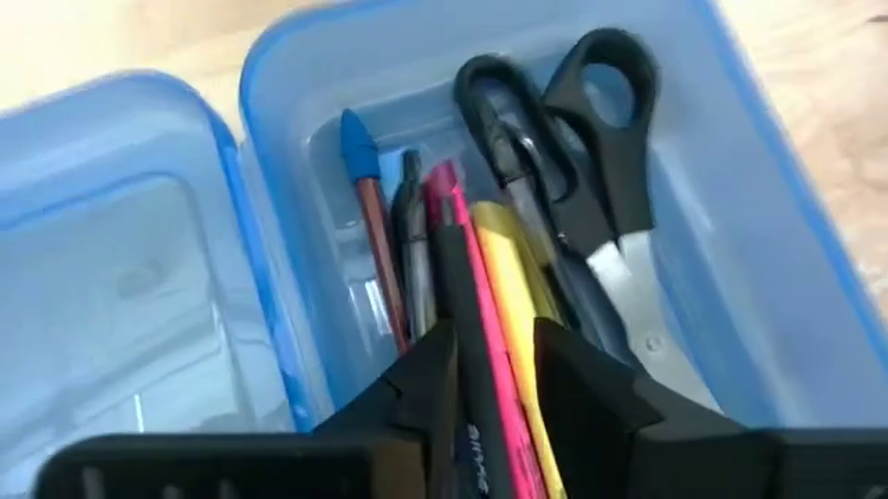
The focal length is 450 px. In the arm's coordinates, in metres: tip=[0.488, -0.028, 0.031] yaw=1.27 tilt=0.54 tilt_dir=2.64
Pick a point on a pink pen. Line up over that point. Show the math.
Pink pen: at (500, 344)
Spot straight below the gripper: (479, 334)
Offset right in the picture ≈ 0.006 m
Offset up in the picture ≈ -0.003 m
Picture right, in the arm's axes = (cos(yaw), sin(yaw)) = (cos(1.27), sin(1.27)) = (0.296, 0.955)
Picture up, in the arm's axes = (-sin(yaw), cos(yaw)) = (-0.955, 0.296)
Move = offset right × picture right + offset up × picture up = 0.006 × (0.296, 0.955) + (-0.003) × (-0.955, 0.296) = (0.005, 0.005) m
New position = tip + move = (0.488, -0.028) + (0.005, 0.005) = (0.493, -0.023) m
Length of the move = √(0.005² + 0.005²) = 0.007 m
Already lined up (within 0.02 m)? 0.007 < 0.02, so yes
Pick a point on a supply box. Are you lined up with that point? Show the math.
Supply box: at (722, 250)
Spot straight below the gripper: (479, 334)
Offset right in the picture ≈ 0.084 m
Offset up in the picture ≈ 0.027 m
Picture right, in the arm's axes = (cos(yaw), sin(yaw)) = (cos(1.27), sin(1.27)) = (0.296, 0.955)
Picture up, in the arm's axes = (-sin(yaw), cos(yaw)) = (-0.955, 0.296)
Move = offset right × picture right + offset up × picture up = 0.084 × (0.296, 0.955) + 0.027 × (-0.955, 0.296) = (-0.001, 0.088) m
New position = tip + move = (0.488, -0.028) + (-0.001, 0.088) = (0.487, 0.060) m
Length of the move = √((-0.001)² + 0.088²) = 0.088 m
Lined up (within 0.02 m)? 0.088 ≥ 0.02, so no
